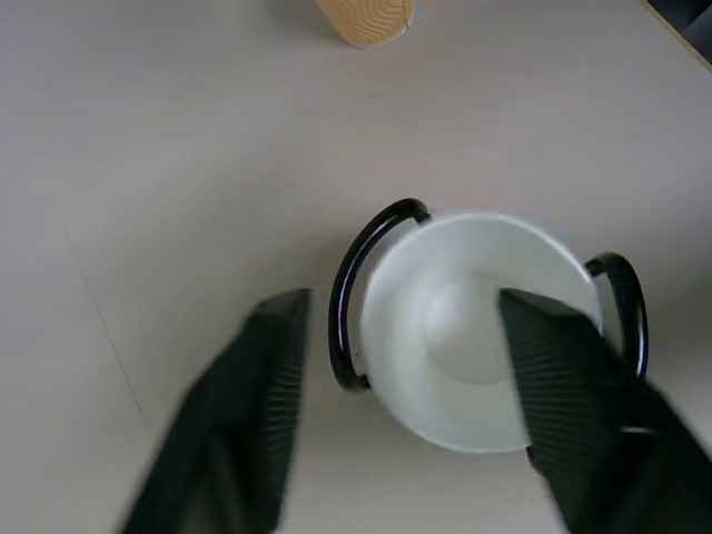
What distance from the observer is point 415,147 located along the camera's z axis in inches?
10.35

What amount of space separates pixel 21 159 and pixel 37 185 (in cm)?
3.0

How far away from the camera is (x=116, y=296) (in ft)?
1.014

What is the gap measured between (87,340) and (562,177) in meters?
0.331

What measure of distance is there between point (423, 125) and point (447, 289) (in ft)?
0.374

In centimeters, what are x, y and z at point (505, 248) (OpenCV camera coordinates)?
(5.6, -0.8, 16.4)

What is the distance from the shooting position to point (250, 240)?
0.926 feet

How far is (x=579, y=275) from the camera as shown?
0.503ft

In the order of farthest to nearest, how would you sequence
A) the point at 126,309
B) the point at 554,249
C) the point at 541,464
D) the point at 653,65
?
the point at 126,309 → the point at 653,65 → the point at 554,249 → the point at 541,464

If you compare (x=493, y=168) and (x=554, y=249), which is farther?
(x=493, y=168)

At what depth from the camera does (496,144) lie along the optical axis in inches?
9.86

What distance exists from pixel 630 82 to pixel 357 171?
159 mm

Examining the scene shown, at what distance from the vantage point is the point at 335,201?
0.888 ft

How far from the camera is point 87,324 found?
31.3 centimetres

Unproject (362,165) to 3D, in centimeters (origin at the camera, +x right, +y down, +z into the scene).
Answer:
(0.3, -6.4, 27.0)

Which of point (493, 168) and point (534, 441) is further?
point (493, 168)

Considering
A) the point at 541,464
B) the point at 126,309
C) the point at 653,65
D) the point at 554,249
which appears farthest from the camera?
the point at 126,309

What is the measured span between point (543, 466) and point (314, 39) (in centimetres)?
28.7

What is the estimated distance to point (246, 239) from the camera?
283 mm

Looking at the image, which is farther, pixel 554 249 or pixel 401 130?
pixel 401 130

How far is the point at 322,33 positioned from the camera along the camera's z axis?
0.287 m

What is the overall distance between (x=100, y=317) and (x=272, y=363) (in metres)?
0.291

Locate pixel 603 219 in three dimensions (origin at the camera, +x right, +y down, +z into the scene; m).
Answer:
(0.131, -0.026, 0.230)
